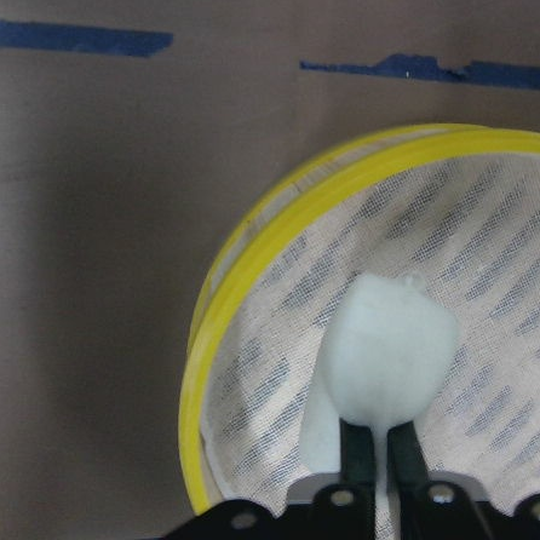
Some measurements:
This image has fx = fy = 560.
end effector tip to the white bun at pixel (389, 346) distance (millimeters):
34
